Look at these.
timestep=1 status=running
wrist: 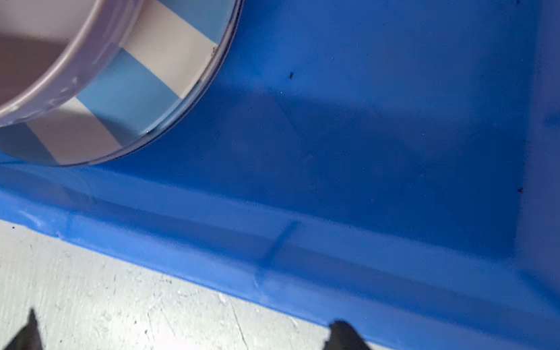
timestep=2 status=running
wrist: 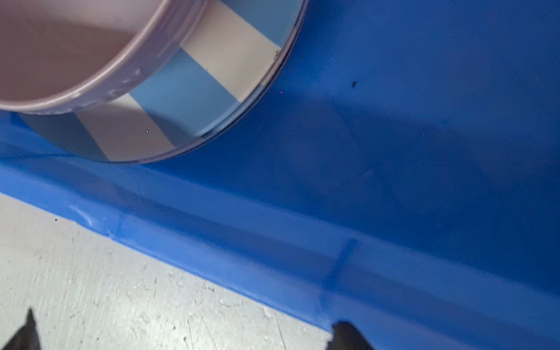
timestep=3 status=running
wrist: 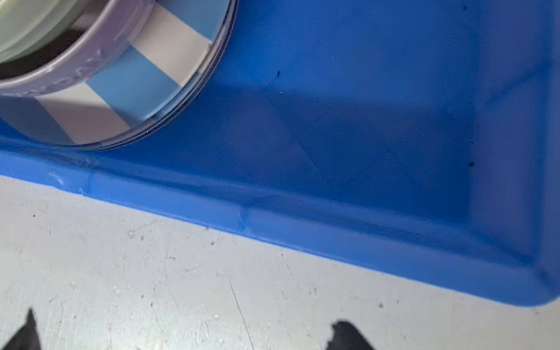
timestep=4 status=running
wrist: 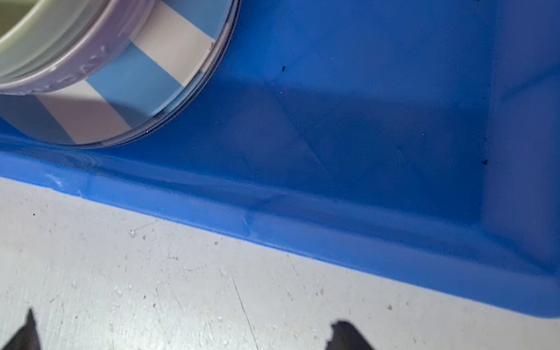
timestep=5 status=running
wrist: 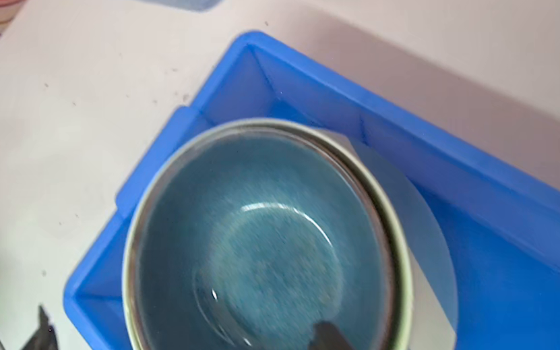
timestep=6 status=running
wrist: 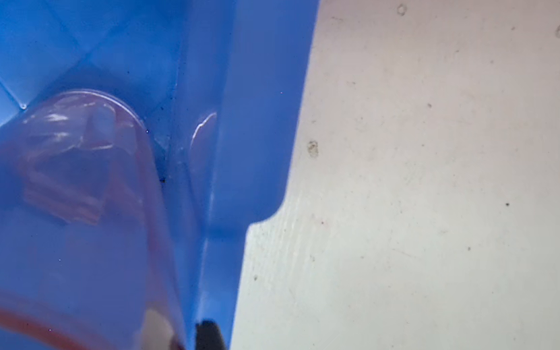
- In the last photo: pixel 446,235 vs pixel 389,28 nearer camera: Pixel 389,28
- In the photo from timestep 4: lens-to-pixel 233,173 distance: 276 millimeters
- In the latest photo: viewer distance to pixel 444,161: 243 millimeters
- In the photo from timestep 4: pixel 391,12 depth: 260 millimeters
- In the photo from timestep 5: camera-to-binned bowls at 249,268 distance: 305 millimeters
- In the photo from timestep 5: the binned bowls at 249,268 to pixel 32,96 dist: 371 millimeters
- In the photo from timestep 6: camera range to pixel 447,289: 271 millimeters
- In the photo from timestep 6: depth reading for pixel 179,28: 181 millimeters
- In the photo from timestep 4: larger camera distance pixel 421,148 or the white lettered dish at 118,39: Pixel 421,148
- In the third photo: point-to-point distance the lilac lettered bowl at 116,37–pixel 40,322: 215 millimeters
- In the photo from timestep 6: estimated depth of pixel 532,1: 223 millimeters
